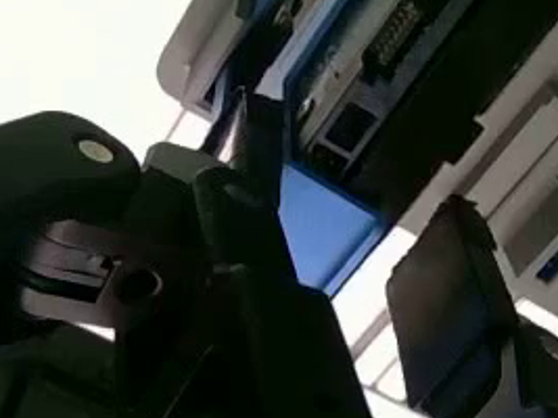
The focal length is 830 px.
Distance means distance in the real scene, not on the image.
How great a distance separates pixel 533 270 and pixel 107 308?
0.756 feet

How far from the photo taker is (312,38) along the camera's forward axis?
6.74 inches

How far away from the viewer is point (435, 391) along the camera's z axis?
0.414 ft

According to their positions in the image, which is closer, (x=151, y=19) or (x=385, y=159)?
(x=385, y=159)

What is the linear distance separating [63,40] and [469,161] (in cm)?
15.1

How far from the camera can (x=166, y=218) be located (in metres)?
0.110

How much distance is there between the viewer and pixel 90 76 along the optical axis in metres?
0.299

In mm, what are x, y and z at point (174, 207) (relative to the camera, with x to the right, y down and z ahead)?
(-14, 0, 112)

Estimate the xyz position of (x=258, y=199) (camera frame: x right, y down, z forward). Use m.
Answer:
(-0.003, -0.001, 0.114)

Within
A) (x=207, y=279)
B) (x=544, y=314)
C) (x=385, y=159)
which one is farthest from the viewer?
(x=544, y=314)

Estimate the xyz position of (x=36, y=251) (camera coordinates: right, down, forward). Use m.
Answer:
(-0.029, 0.005, 0.101)

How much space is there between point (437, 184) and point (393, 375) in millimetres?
102

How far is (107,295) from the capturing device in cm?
10.4

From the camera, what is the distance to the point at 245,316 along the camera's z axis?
3.42 inches

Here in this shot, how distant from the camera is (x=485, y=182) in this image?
0.992 feet

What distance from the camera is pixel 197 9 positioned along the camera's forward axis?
0.285 m

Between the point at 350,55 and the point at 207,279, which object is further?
the point at 350,55

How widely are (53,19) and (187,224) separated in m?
0.201

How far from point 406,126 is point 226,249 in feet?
0.168

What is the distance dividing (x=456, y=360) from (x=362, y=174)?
0.037 meters

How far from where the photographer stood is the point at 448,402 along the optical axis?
123 millimetres

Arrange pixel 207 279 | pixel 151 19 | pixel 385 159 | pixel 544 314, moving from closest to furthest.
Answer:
pixel 207 279 < pixel 385 159 < pixel 151 19 < pixel 544 314

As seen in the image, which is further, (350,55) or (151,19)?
(151,19)
